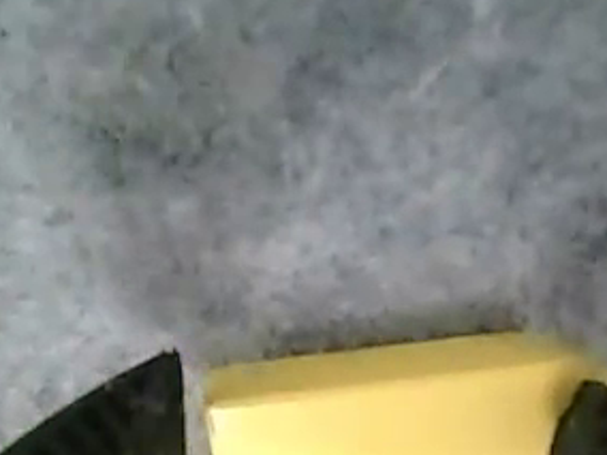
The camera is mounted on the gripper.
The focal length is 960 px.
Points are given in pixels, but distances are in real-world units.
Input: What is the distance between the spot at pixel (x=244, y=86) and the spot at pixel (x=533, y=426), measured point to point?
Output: 5.6 cm
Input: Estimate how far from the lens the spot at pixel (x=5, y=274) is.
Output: 11.8 cm
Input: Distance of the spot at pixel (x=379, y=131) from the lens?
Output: 11.0 cm
